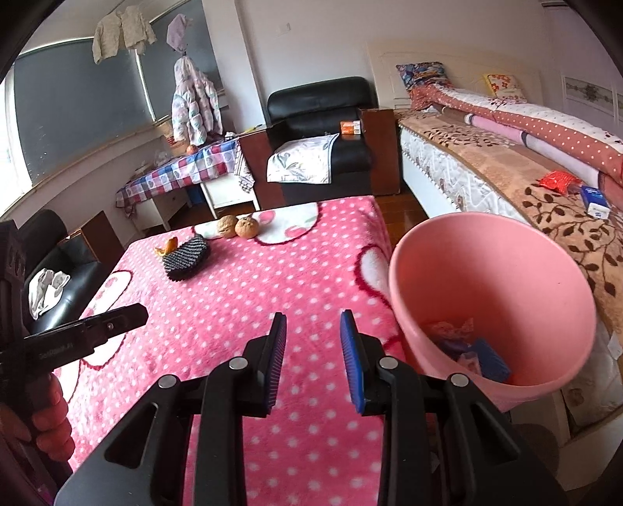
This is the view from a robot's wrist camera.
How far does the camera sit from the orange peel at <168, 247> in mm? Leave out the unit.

356

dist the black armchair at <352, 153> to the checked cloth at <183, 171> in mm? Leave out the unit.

1132

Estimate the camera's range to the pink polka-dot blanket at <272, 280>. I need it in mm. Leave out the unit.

275

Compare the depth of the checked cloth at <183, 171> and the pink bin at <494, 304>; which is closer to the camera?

pink bin

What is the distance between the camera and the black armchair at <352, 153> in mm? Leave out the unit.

1257

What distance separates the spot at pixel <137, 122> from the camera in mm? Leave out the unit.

1641

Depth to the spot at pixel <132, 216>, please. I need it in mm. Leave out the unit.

1676

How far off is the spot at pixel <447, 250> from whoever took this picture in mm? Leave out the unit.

258

